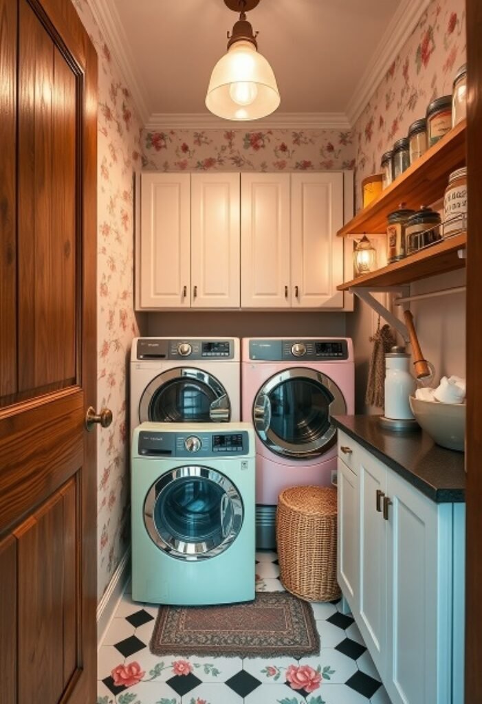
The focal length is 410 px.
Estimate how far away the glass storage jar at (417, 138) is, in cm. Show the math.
Opposite edges: (424, 118), (411, 164)
Actual size ≈ 16.4 cm
Size in the image = √((424 - 411)² + (164 - 118)²) = 48 px
Distance = focal length · actual size / size in the image = 410 · 16.4 / 48 = 140.1 cm
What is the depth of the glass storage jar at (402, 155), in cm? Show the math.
Opposite edges: (406, 137), (394, 178)
Actual size ≈ 15.9 cm
Size in the image = √((406 - 394)² + (178 - 137)²) = 43 px
Distance = focal length · actual size / size in the image = 410 · 15.9 / 43 = 151.6 cm
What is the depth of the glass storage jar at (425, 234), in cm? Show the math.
Opposite edges: (422, 207), (422, 248)
Actual size ≈ 14.0 cm
Size in the image = 248 - 207 = 41 px
Distance = focal length · actual size / size in the image = 410 · 14.0 / 41 = 140.0 cm
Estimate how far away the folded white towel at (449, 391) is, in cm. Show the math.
Opposite edges: (434, 390), (465, 390)
Actual size ≈ 9.3 cm
Size in the image = 465 - 434 = 31 px
Distance = focal length · actual size / size in the image = 410 · 9.3 / 31 = 123.0 cm
